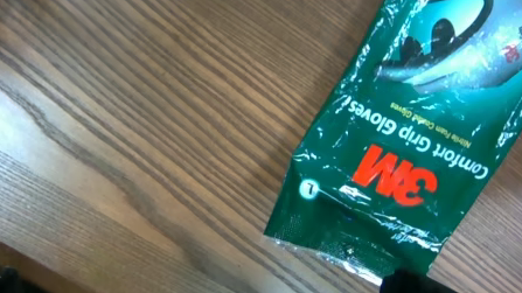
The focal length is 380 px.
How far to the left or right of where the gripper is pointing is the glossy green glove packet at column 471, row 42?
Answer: right 6.5 inches
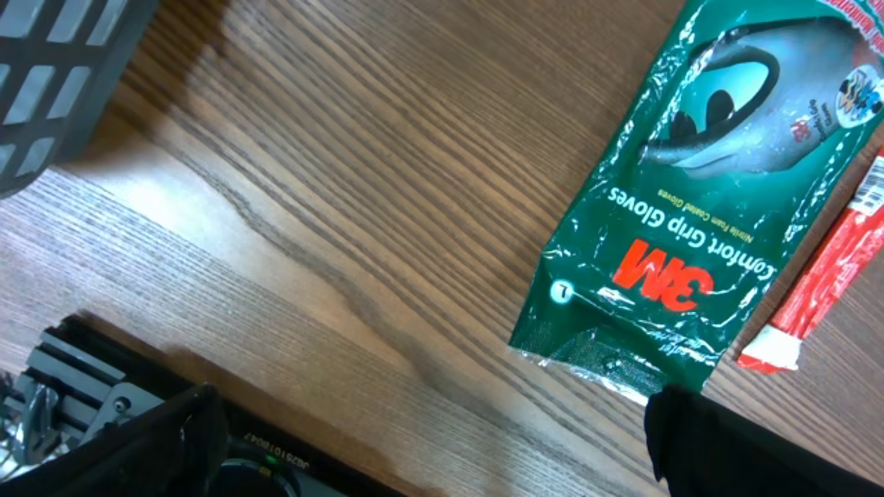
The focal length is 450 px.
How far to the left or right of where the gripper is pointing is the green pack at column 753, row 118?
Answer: right 6.5 inches
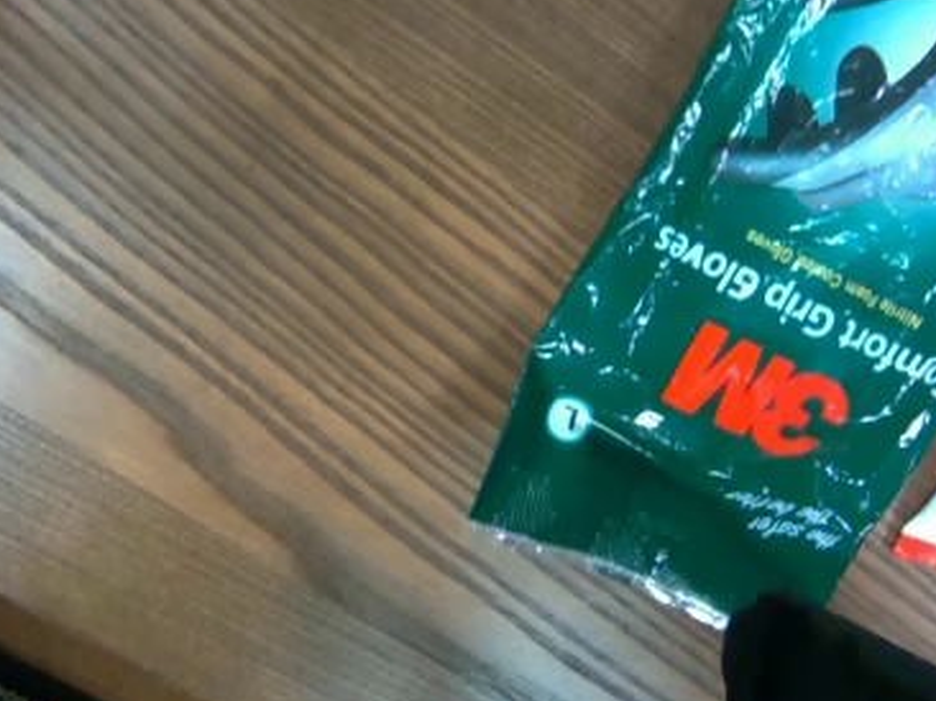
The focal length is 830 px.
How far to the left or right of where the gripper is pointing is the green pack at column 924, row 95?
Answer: right 6.5 inches
